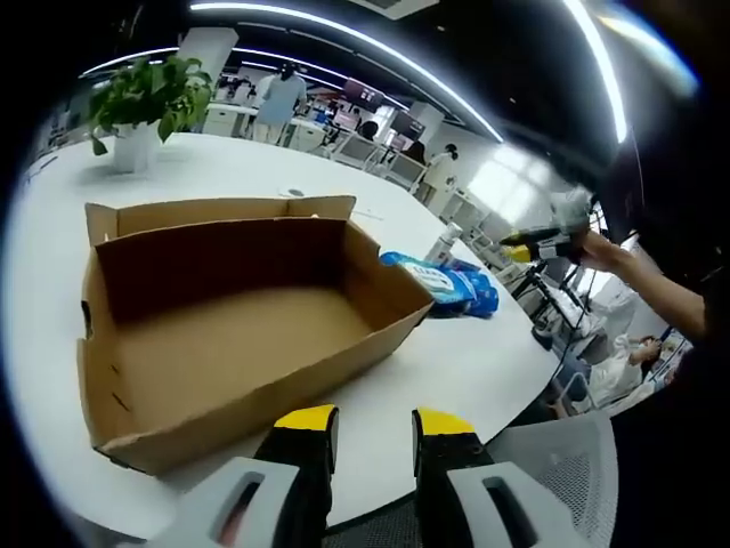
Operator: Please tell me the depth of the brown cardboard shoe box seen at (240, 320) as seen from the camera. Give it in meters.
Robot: Approximately 0.217 meters.
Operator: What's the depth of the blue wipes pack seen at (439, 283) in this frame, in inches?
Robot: Approximately 15.9 inches.
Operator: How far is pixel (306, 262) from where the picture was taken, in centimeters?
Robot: Approximately 29.4 centimeters.
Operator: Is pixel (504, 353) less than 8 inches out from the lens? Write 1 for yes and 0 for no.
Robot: 0
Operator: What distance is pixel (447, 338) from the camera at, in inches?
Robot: Approximately 14.5 inches.
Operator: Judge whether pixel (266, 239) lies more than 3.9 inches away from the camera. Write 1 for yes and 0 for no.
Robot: 1
